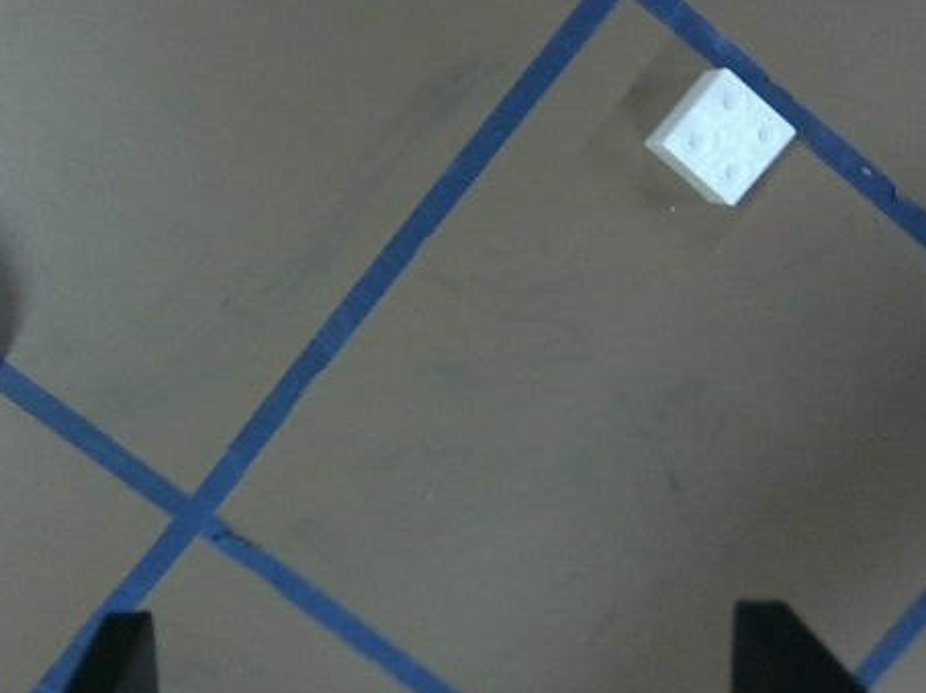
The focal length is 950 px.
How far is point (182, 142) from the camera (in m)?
0.322
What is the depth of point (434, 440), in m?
0.340
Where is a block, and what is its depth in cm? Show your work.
Location: (720, 137)
Opposite edges: (685, 179), (758, 94)
Apparent size = sqrt((758 - 685)^2 + (179 - 94)^2) = 112 px
Real size: about 3.5 cm
Depth = focal length * real size / apparent size = 950 * 3.5 / 112 = 29.7 cm
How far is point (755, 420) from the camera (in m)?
0.343
